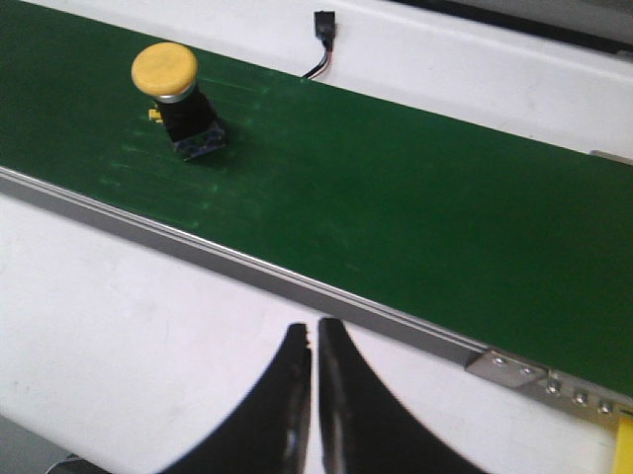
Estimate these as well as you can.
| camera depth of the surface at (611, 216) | 12.2 inches |
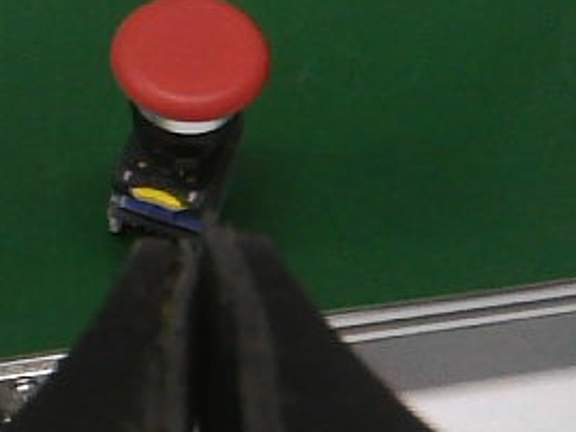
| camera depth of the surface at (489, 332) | 13.3 inches |
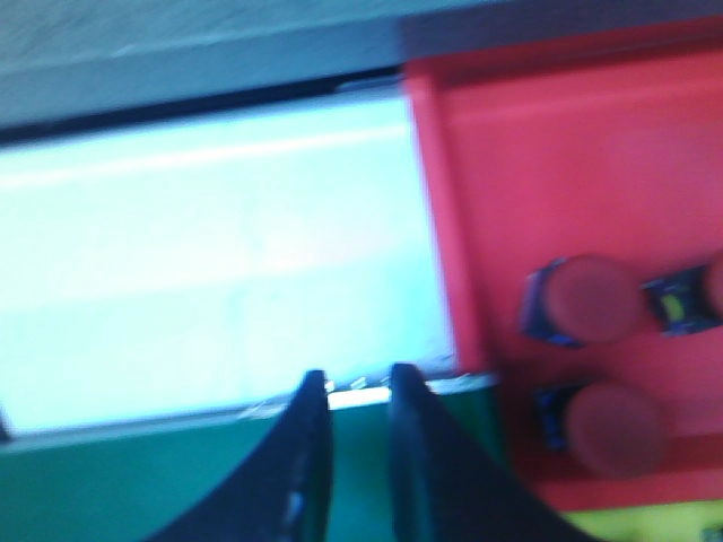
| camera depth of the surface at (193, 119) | 13.4 inches |
